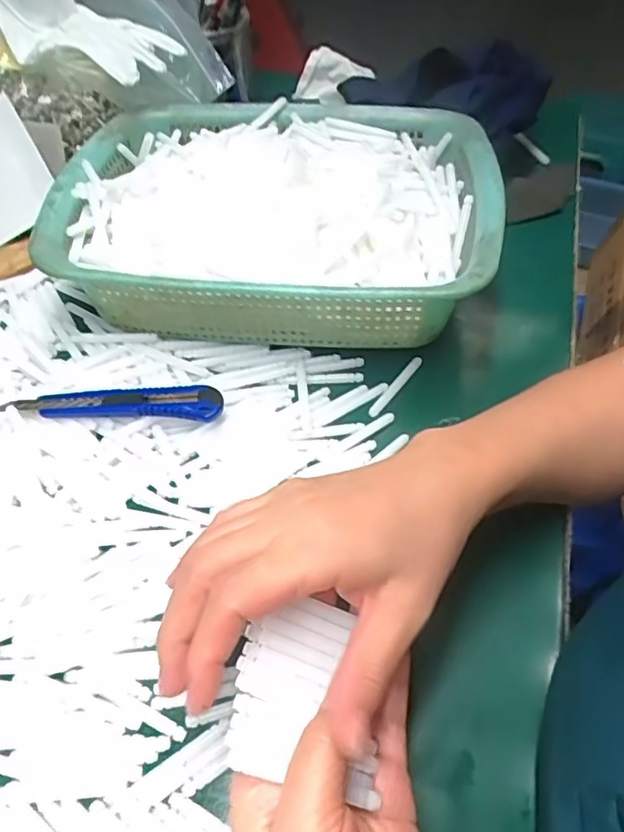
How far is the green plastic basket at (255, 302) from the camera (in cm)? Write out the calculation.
Edge pixels: (38, 216), (505, 231)
Real span ≈ 33.7 cm
Apparent span = √((505 - 38)² + (231 - 216)²) = 467 px
Focal length ≈ 600 px
Depth = focal length × real span / apparent span = 600 × 33.7 / 467 = 43.3 cm
